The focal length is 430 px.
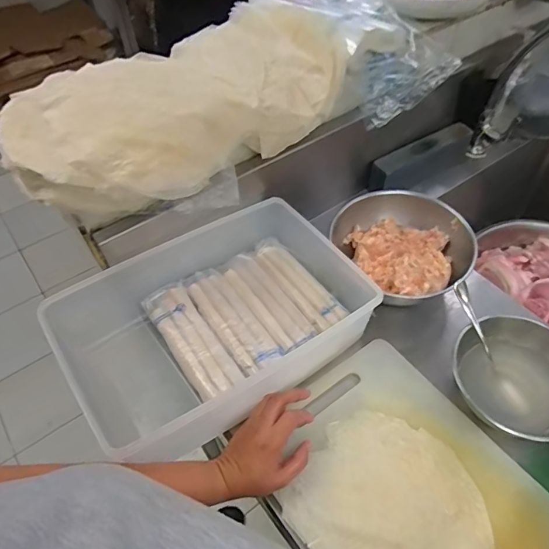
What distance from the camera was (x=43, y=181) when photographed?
0.513 meters

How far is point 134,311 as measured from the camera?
659 mm

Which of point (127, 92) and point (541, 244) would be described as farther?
point (541, 244)

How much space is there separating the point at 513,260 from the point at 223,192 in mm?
735

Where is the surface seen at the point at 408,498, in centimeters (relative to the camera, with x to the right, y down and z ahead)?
(15.8, 26.5, 48.7)

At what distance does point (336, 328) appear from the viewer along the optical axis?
1.745 ft

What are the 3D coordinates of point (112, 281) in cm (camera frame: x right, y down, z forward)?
(-22.4, 1.2, 60.8)

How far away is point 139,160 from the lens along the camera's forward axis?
1.698 ft

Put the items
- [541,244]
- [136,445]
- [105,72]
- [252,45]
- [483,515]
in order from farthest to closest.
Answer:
[541,244], [252,45], [105,72], [483,515], [136,445]

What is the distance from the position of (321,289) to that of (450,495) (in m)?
0.334

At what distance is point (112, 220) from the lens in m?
0.584

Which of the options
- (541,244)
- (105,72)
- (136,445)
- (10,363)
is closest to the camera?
(136,445)

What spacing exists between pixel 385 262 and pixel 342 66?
29.2 centimetres

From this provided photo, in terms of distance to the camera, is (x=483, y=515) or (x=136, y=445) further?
(x=483, y=515)

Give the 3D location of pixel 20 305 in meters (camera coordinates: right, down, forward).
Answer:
(-1.087, 0.139, 1.886)

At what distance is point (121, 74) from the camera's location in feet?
1.955

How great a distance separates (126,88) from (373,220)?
43.1 centimetres

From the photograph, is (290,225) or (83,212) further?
(290,225)

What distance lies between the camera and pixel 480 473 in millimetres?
513

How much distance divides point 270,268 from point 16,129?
384 millimetres

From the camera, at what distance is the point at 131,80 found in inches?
22.96

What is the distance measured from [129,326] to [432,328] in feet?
1.575

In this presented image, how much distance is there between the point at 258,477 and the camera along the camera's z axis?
0.475m
